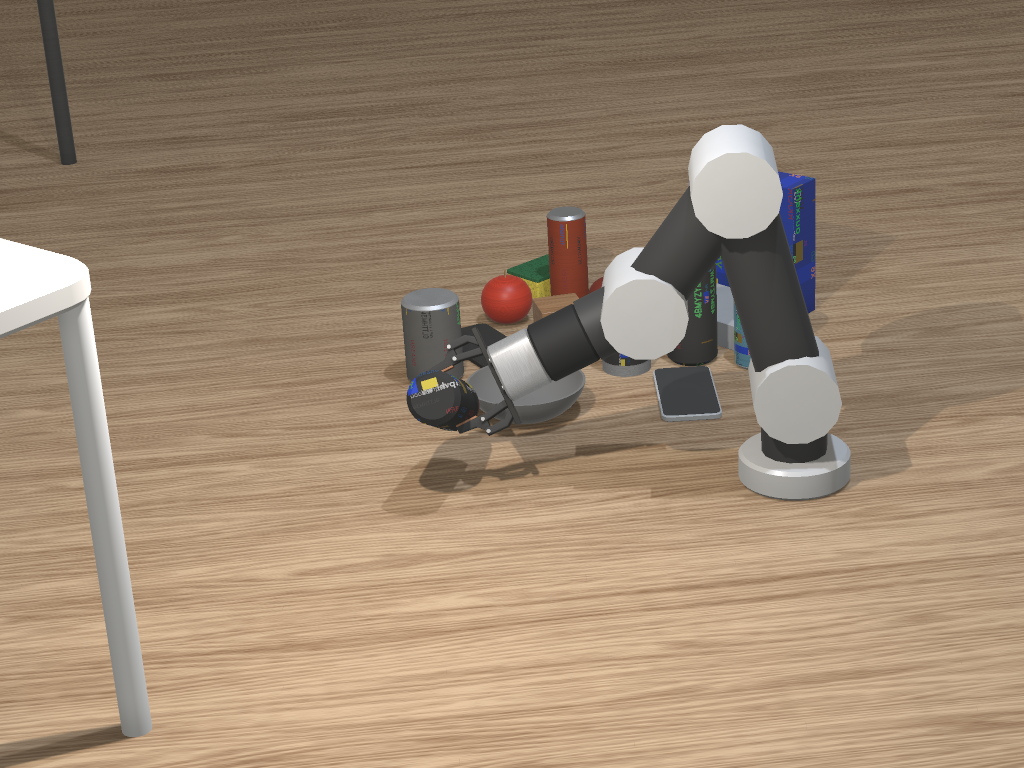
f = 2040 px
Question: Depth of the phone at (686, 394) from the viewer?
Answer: The depth is 2.51 meters.

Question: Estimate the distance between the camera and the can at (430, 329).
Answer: Estimated at 2.57 meters.

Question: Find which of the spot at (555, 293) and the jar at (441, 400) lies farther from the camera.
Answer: The spot at (555, 293) is further.

